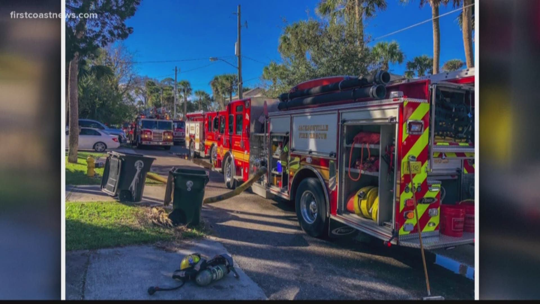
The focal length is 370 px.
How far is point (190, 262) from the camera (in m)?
4.270
